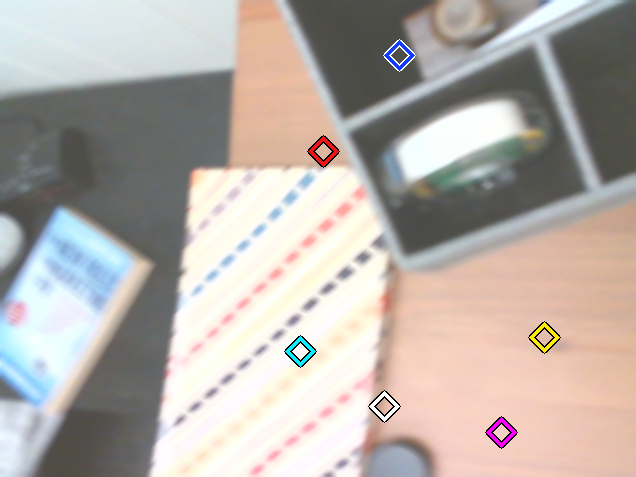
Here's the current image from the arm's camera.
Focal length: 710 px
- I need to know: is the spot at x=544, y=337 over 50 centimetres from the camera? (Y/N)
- N
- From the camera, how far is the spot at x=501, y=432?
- 37.0 centimetres
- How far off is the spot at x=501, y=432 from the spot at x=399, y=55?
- 20.6 centimetres
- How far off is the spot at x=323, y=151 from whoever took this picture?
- 41.9 centimetres
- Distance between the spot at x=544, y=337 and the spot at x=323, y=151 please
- 16.3 centimetres
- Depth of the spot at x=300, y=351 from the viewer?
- 41.2 centimetres
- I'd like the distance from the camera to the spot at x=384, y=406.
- 39.8 centimetres
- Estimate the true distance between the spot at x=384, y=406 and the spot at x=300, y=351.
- 5.7 centimetres
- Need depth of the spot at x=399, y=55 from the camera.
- 38.0 centimetres
